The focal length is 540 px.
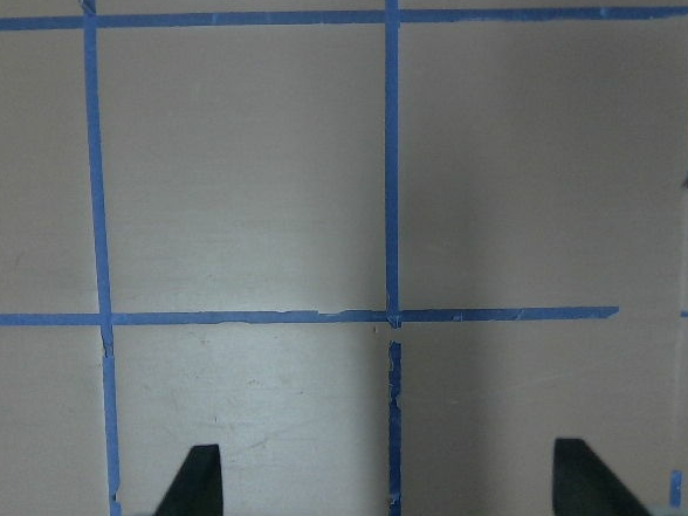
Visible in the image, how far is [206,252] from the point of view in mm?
447

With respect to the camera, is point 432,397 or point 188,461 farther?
point 432,397

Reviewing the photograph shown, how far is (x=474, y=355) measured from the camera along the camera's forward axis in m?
0.455

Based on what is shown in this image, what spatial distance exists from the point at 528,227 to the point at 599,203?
0.061 metres

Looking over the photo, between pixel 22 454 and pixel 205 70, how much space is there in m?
0.361

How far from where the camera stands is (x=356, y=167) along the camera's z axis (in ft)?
1.444

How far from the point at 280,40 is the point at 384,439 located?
0.340m

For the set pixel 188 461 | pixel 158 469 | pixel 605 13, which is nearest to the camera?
pixel 188 461

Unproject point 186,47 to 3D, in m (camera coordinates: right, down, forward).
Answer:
(-0.125, -0.168, 0.431)

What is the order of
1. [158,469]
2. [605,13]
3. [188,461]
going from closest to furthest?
[188,461] < [605,13] < [158,469]

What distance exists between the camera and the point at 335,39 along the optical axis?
0.431 meters

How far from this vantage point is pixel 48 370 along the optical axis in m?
0.457

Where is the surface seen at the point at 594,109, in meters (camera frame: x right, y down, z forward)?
(0.201, -0.119, 0.436)

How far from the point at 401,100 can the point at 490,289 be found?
0.171 m

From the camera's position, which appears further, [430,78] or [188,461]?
[430,78]

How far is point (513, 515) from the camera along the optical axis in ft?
1.535

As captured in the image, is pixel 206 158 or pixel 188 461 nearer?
pixel 188 461

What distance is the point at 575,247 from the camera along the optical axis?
446mm

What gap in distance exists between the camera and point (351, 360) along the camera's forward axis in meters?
0.455

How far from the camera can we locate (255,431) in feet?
1.513

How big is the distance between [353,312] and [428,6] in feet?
0.828

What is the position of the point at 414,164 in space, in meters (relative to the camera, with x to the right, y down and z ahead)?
(0.057, -0.076, 0.440)

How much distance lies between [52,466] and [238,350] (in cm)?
19.2
